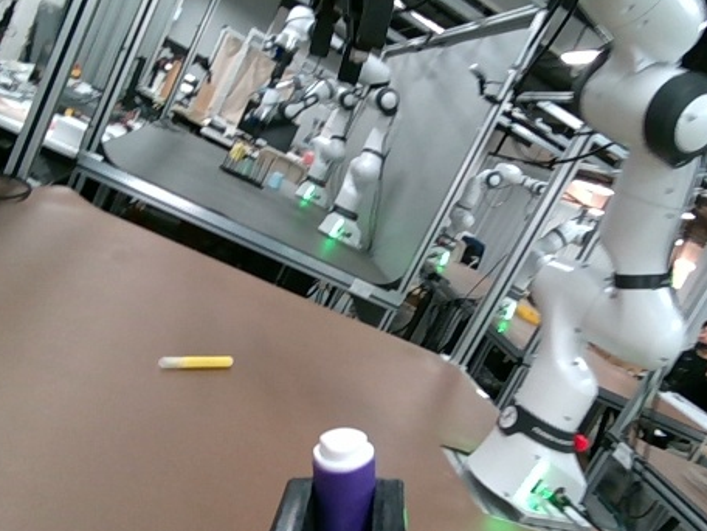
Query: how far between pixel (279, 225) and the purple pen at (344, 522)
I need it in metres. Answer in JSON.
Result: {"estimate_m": 2.268}
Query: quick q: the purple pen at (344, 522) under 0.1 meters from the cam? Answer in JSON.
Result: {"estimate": false}
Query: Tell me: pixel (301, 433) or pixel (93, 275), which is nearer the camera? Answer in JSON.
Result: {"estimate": "pixel (301, 433)"}
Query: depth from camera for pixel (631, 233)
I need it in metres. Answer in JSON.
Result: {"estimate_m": 0.801}
